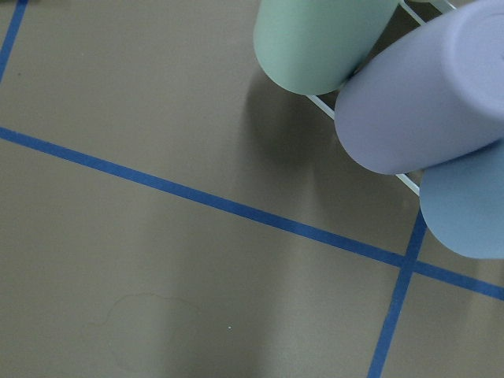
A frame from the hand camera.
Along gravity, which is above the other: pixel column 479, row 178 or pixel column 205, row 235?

pixel column 479, row 178

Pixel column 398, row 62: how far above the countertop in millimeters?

134 millimeters

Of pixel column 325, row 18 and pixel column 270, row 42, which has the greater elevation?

pixel column 325, row 18

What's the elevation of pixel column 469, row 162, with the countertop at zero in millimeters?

103 millimeters

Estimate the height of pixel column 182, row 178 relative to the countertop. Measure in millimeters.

0 millimeters

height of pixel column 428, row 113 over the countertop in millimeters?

141 millimeters

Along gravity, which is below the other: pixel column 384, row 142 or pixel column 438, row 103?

pixel column 384, row 142

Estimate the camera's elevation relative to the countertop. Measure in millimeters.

310 millimeters

